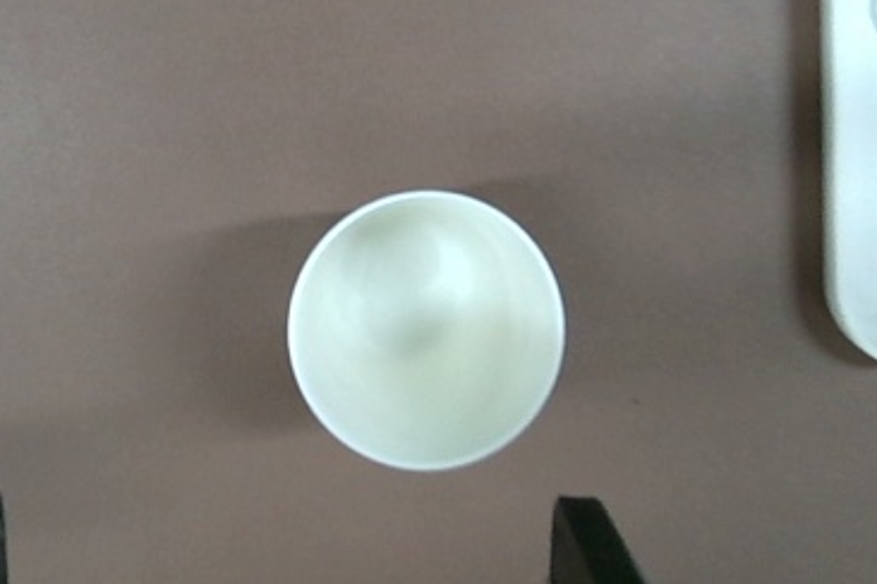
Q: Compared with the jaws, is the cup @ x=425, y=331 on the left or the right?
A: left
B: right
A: B
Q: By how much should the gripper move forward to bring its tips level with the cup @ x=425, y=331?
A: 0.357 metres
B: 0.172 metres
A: B
